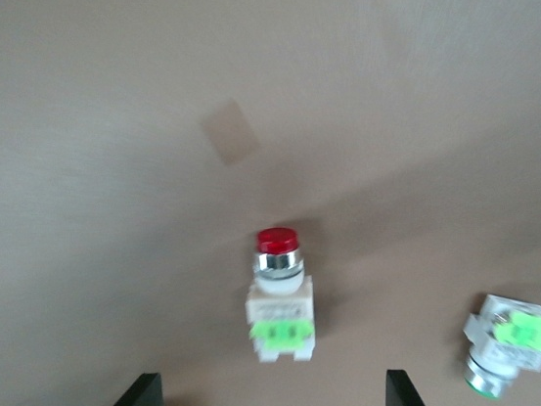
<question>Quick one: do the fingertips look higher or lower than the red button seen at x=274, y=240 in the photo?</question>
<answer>lower</answer>
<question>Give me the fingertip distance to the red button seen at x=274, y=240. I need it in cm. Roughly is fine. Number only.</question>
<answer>8</answer>
